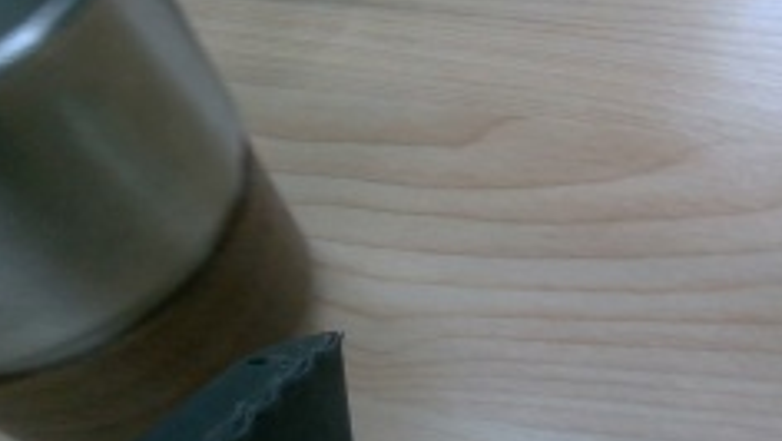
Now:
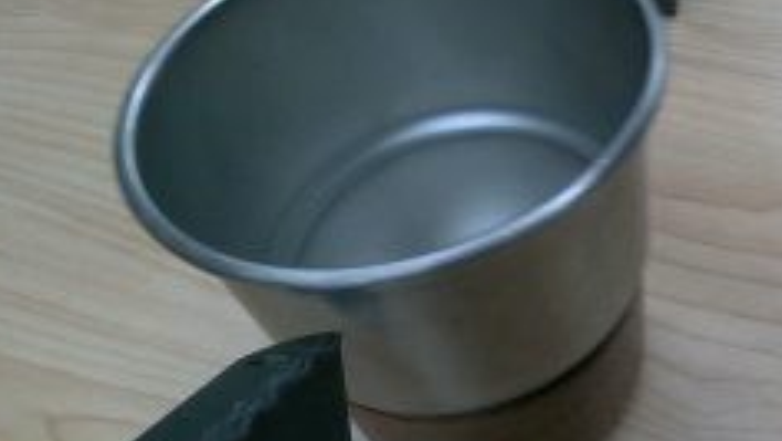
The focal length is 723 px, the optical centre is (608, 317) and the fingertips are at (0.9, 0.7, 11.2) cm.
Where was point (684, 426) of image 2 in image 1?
[362, 367]
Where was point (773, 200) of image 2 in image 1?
[472, 134]
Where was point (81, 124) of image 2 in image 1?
out of view
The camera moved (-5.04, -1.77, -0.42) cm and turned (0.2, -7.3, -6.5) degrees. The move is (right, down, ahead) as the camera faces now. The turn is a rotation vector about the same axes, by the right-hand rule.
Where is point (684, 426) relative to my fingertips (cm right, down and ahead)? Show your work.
Match in image 1: (362, 367)
Lens distortion: small
With the camera's turn undone = (362, 367) rotated by (-0.2, 7.3, 6.5) degrees = (457, 346)
Shift in x = 457 - 684 = -227 px
Pixels from centre = 457 - 608 = -151 px
Depth = (focal length × move right - pixels from centre × move ahead) / shift = (723 × (-5.04) - (-151) × (-0.42)) / (-227) = (-3643.92 - 63.42) / (-227) = -3707.34 / (-227) = 16.3 cm
Right of the camera = (x - centre x) × depth / focal length = (684 - 608) × 16.3 / 723 = 1.7 cm
Down from the camera = (y - centre y) × depth / focal length = (426 - 317) × 16.3 / 723 = 2.5 cm
Offset = (right, down, depth) - fingertips = (1.7, 2.5, 16.3) - (0.9, 0.7, 11.2) = (0.8, 1.8, 5.1) cm
Between the fingers? no
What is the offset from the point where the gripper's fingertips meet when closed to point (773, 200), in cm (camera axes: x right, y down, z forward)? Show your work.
Match in image 1: (472, 134)
Lens distortion: small
With the camera's turn undone = (472, 134) rotated by (-0.2, 7.3, 6.5) degrees = (587, 130)
Shift in x = 587 - 773 = -186 px
Pixels from centre = 587 - 608 = -21 px
Depth = (focal length × move right - pixels from centre × move ahead) / shift = (723 × (-5.04) - (-21) × (-0.42)) / (-186) = (-3643.92 - 8.82) / (-186) = -3652.74 / (-186) = 19.6 cm
Right of the camera = (x - centre x) × depth / focal length = (773 - 608) × 19.6 / 723 = 4.5 cm
Down from the camera = (y - centre y) × depth / focal length = (200 - 317) × 19.6 / 723 = -3.2 cm
Offset = (right, down, depth) - fingertips = (4.5, -3.2, 19.6) - (0.9, 0.7, 11.2) = (3.6, -3.9, 8.4) cm
Between the fingers? no
